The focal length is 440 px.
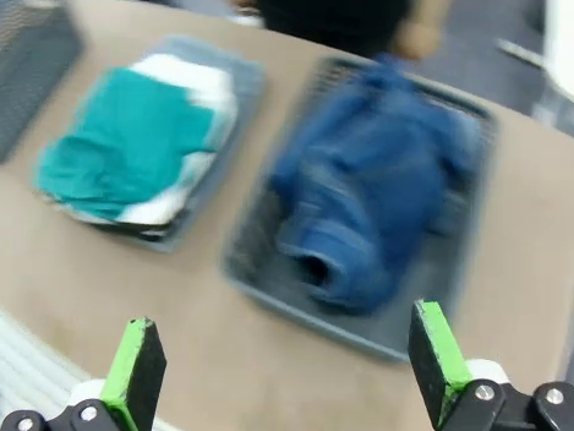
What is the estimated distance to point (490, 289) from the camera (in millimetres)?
517

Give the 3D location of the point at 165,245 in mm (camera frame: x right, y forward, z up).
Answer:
(-154, 554, -38)

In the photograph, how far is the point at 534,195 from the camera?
1.856 ft

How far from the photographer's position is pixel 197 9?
2.009 m

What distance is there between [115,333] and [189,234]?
0.159 m

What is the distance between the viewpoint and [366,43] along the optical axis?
80.9 cm

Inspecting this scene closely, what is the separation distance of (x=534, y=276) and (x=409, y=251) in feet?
0.615

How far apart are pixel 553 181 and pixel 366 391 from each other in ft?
1.317

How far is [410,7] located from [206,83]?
0.411m

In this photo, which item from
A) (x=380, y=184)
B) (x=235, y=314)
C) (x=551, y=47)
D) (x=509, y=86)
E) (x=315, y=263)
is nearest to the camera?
(x=380, y=184)

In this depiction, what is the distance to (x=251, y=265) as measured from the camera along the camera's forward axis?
0.502m

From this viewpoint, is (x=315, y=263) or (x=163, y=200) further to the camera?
(x=163, y=200)

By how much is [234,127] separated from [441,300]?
14.12 inches

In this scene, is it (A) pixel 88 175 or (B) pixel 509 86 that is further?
(B) pixel 509 86

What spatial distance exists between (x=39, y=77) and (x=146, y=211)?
335 millimetres

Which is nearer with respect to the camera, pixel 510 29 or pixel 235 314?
pixel 235 314

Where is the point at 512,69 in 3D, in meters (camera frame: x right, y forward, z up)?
(1.018, 1.775, 0.663)

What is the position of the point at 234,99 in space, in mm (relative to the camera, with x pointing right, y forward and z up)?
(-75, 615, 163)

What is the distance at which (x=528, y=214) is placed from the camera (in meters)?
0.555

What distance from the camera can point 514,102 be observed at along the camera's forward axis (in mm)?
1698

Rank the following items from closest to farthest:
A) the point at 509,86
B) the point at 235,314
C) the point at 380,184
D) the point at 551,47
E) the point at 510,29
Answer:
the point at 380,184
the point at 235,314
the point at 551,47
the point at 509,86
the point at 510,29

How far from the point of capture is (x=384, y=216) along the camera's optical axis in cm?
45.6

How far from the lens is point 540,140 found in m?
0.603
